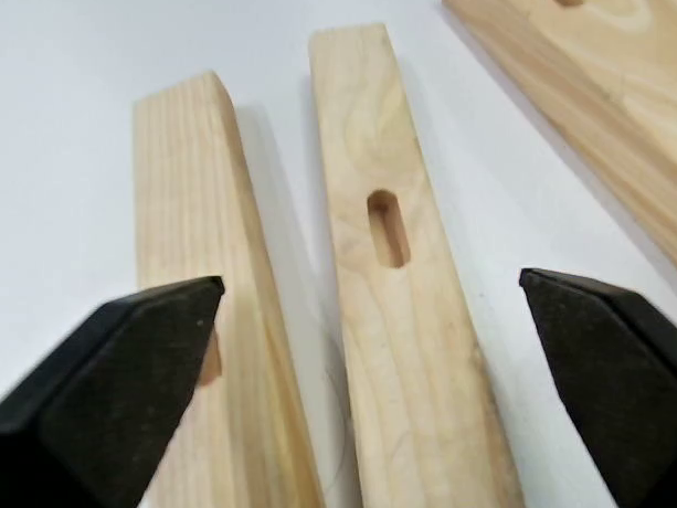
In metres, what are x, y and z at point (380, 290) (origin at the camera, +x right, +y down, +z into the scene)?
(0.014, 0.012, 0.110)

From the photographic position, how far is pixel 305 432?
11.5cm

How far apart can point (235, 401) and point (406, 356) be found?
0.183ft

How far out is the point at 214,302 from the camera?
9.3cm

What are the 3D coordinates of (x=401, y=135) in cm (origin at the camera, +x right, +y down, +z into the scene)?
(2.6, -4.9, 13.8)

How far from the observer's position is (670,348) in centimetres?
5.2

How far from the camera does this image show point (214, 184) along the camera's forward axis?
0.473 feet

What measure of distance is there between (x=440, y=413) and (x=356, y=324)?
3.6 cm

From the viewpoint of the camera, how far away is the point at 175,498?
0.096 meters

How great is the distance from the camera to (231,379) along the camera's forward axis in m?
0.108

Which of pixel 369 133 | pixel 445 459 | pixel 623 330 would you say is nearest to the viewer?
pixel 623 330

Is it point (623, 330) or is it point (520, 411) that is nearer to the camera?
point (623, 330)

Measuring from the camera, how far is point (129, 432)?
2.45 inches

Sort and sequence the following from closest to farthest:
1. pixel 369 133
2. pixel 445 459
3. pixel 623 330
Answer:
pixel 623 330 → pixel 445 459 → pixel 369 133

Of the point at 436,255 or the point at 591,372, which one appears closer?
the point at 591,372

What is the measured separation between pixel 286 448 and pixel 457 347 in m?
0.060

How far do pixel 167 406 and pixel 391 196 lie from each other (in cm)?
9.6

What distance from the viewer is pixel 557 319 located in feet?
0.258

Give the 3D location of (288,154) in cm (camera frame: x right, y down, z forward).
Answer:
(-2.5, -5.1, 17.6)

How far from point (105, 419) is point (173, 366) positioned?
0.019 metres

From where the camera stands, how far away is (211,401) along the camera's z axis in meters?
0.106
